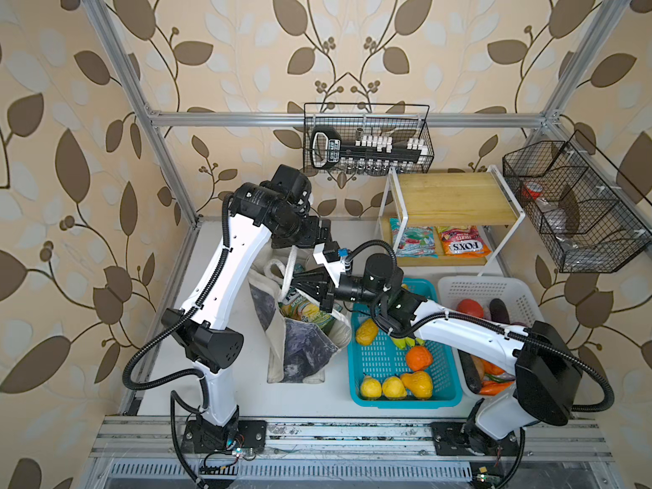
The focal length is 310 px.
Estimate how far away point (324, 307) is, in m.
0.637
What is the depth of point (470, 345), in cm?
50.8
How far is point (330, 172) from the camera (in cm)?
111.0
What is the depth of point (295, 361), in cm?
84.9
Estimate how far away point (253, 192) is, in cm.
50.6
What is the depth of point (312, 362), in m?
0.770
